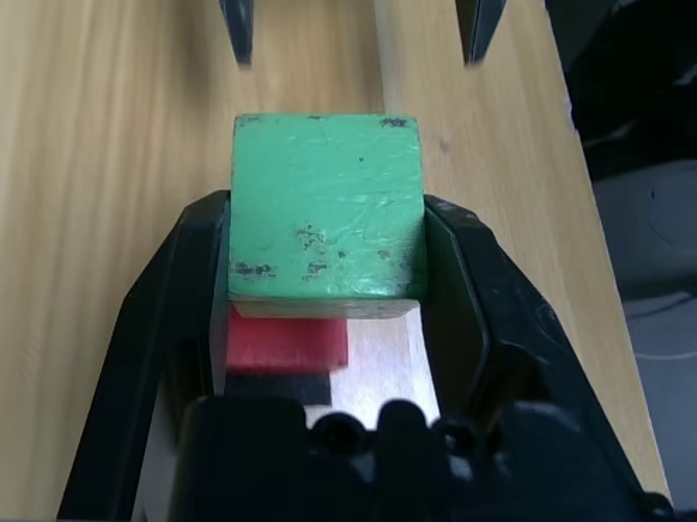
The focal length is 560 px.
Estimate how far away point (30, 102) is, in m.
0.252
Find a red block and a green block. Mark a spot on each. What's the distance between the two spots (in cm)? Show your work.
Red block: pixel (264, 345), depth: about 17.7 cm
Green block: pixel (325, 187), depth: about 11.1 cm
Gap in the image plane: about 5.3 cm
Depth gap = 17.7 - 11.1 = 6.6 cm
Straight-line distance = sqrt(gap in the image plane^2 + depth gap^2) = sqrt(5.3^2 + 6.6^2) = 8.5 cm
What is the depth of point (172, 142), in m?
0.249
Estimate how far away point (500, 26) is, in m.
0.285
